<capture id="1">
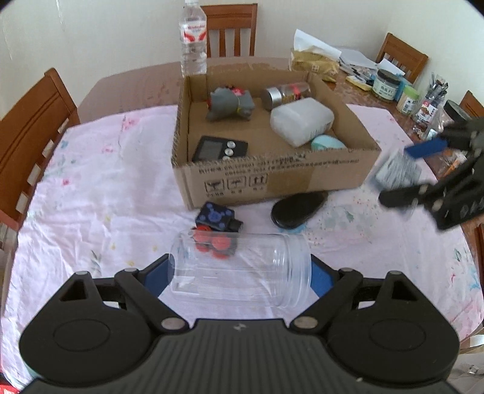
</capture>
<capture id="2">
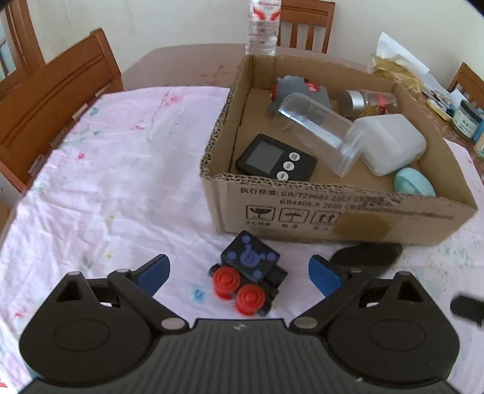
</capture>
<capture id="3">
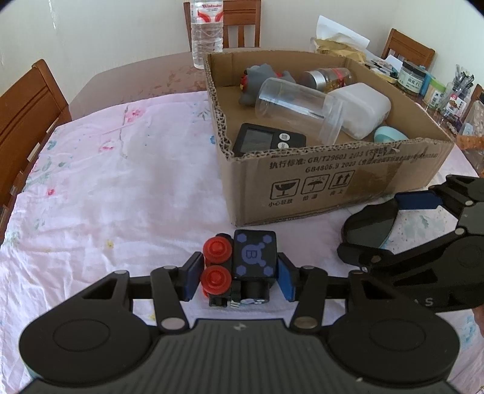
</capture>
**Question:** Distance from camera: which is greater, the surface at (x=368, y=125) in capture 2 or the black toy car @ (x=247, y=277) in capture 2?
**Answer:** The surface at (x=368, y=125) in capture 2.

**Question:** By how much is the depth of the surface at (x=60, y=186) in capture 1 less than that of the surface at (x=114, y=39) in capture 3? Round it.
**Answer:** 21 in.

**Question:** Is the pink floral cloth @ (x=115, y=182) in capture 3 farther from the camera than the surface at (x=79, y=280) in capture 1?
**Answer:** Yes.

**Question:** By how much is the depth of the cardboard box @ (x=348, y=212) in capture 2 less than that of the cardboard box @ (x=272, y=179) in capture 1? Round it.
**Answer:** 4 in.

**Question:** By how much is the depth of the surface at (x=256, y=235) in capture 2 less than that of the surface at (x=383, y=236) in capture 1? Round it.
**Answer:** 3 in.

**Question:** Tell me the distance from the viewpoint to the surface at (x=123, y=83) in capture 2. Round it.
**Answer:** Approximately 15 in.

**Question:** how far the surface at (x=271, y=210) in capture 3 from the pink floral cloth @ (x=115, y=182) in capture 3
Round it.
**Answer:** Approximately 6 in.

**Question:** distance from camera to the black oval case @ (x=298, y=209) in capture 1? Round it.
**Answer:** Approximately 10 in.

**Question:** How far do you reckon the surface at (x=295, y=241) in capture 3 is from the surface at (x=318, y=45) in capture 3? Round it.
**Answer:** Approximately 19 in.

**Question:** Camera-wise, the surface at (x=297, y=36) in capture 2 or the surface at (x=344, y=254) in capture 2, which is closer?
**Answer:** The surface at (x=344, y=254) in capture 2.

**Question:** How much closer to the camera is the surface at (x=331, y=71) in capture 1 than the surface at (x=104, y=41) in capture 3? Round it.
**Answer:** 13 in.

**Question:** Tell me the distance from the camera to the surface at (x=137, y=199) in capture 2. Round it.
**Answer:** Approximately 8 in.

